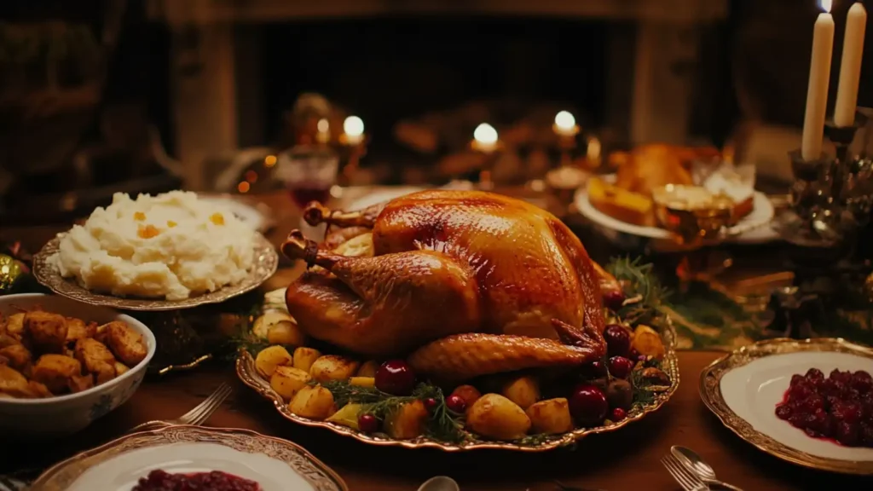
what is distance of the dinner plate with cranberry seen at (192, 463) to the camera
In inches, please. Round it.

Looks like 50 in.

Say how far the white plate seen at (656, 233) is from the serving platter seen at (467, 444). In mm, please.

582 mm or so.

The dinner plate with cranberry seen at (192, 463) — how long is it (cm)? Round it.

Somewhere around 29 cm.

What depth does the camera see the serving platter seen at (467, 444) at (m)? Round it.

I'd estimate 1.31 m.

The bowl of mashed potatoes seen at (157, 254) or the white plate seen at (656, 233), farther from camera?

The white plate is further.

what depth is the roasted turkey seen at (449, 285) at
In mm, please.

Around 1378 mm.

